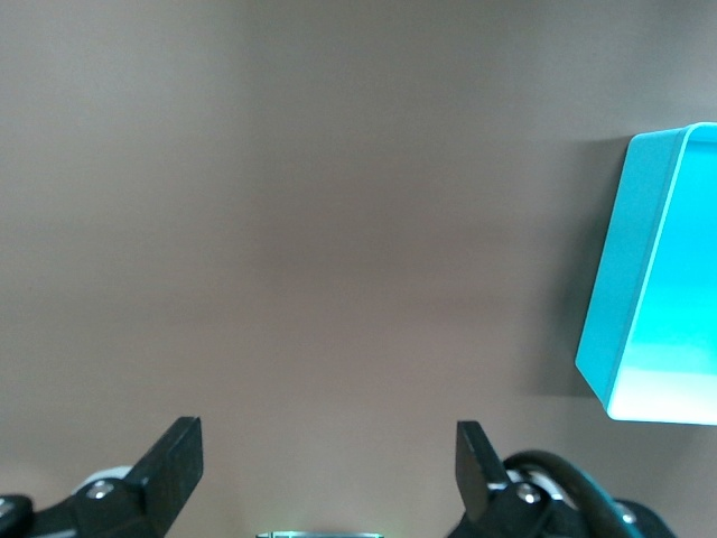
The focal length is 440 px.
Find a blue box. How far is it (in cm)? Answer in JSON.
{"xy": [645, 359], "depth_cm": 57.7}
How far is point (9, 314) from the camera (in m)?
0.547
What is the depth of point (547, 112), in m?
0.481
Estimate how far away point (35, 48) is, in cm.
45.7
